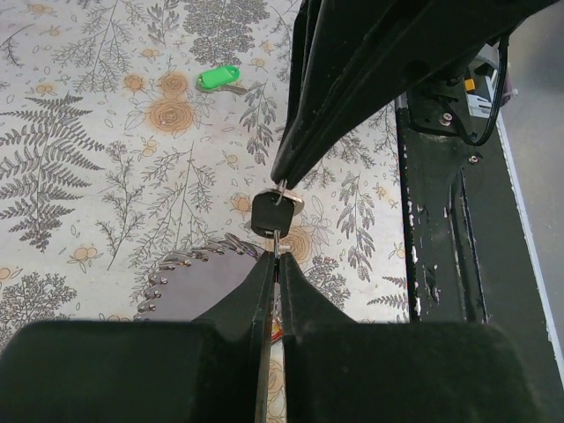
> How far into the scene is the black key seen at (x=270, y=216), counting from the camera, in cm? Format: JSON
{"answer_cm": 16.5}
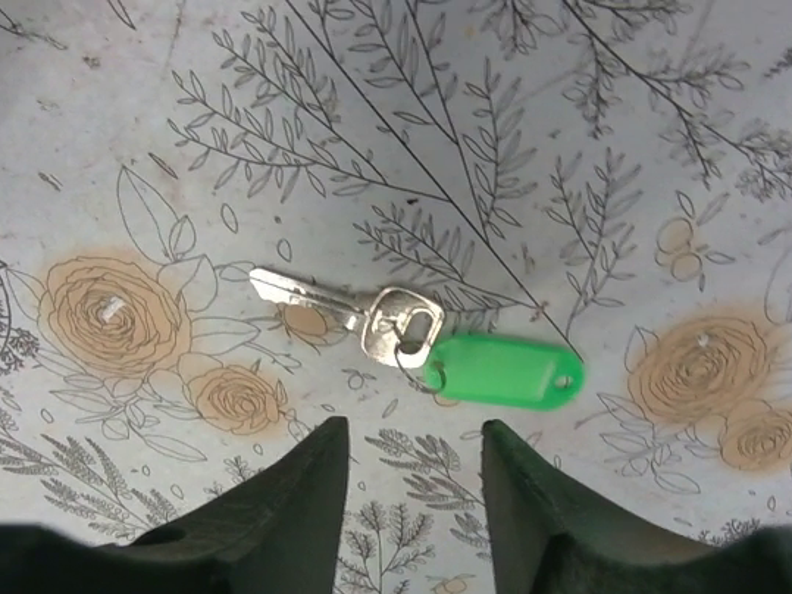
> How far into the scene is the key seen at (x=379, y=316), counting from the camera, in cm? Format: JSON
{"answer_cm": 16.0}
